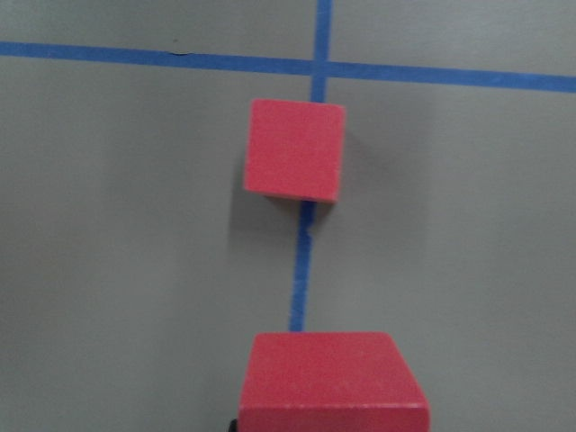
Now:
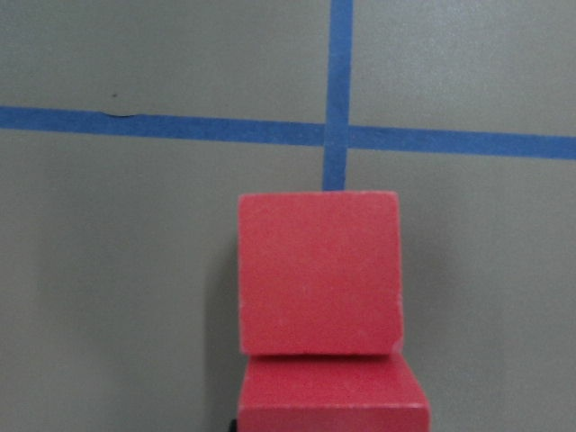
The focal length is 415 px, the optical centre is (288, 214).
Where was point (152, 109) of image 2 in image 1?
[199, 50]
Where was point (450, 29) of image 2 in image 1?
out of view
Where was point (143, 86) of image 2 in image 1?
[194, 35]
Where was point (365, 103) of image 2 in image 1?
[340, 46]
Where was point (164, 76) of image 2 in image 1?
[208, 27]
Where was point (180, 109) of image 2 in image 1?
[218, 50]
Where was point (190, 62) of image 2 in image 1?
[225, 18]
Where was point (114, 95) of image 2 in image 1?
[175, 41]
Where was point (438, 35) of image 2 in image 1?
out of view
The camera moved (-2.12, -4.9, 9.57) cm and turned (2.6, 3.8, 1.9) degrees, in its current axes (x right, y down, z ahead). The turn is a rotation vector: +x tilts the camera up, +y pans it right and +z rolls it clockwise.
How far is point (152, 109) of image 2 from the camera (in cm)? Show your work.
Match in image 1: (199, 50)
Lens distortion: small
Corrected for the turn = (199, 50) rotated by (-2.6, -3.8, -1.9) degrees = (166, 72)
Shift in y = 72 - 109 = -37 px
Pixels from centre = 72 - 214 = -142 px
Depth = (focal length * move down - pixels from centre * move ahead) / shift = (415 * (-4.9) - (-142) * 9.57) / (-37) = (-2033.5 - (-1358.94)) / (-37) = -674.56 / (-37) = 18.2 cm
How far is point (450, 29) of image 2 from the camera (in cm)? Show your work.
Match in image 1: out of view, so can't triangulate
Depth: about 18.1 cm
